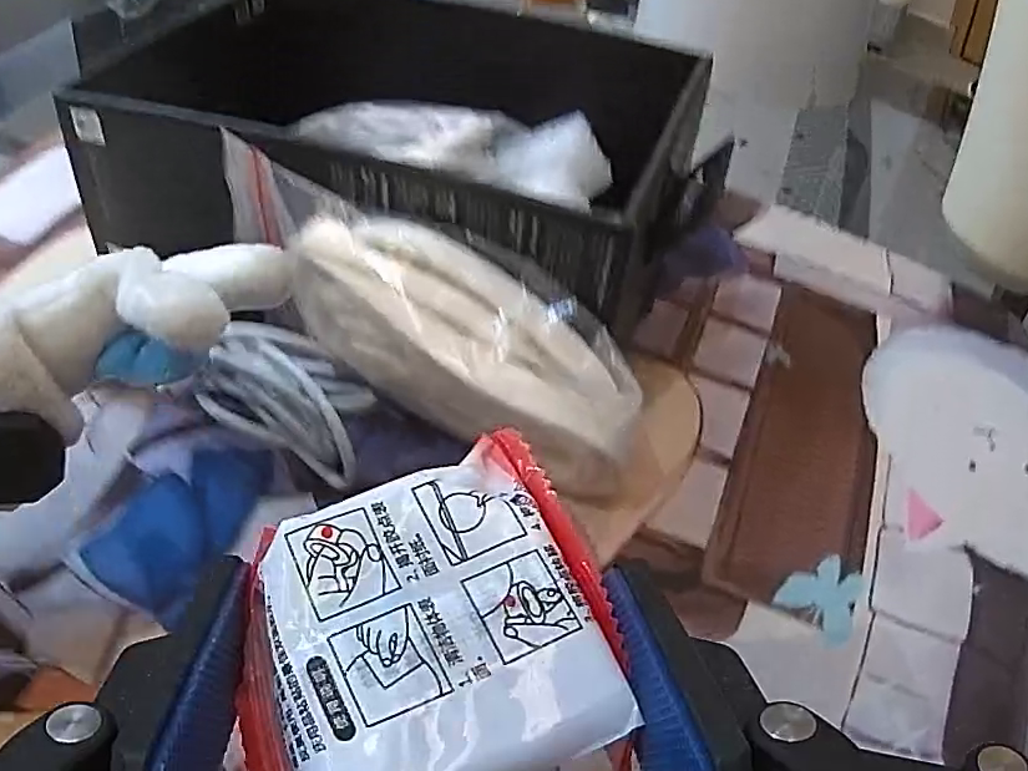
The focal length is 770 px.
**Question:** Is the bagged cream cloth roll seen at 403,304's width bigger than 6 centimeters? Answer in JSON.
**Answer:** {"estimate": false}

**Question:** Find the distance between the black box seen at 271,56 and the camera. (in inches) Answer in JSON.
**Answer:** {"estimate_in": 11}

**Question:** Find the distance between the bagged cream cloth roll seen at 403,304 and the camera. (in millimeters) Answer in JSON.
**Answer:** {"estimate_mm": 160}

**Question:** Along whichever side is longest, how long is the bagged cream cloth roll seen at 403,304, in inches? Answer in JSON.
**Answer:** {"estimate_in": 3}

